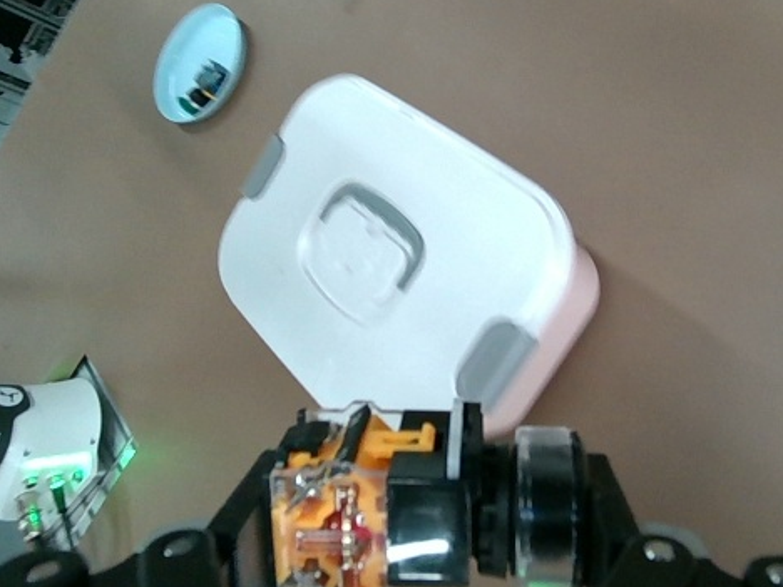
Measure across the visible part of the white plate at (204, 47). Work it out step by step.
Real size ≈ 18.3 cm
Edges: (172, 120), (228, 8)
Apparent size = √((228 − 172)² + (120 − 8)²) = 125 px
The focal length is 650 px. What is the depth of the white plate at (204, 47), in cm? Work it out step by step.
Depth = focal length × real size / apparent size = 650 × 18.3 / 125 = 95.2 cm
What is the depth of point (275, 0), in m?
0.914
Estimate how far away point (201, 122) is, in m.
0.936
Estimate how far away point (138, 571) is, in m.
0.106
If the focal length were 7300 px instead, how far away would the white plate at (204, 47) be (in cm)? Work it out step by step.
Depth = focal length × real size / apparent size = 7300 × 18.3 / 125 = 1068.7 cm
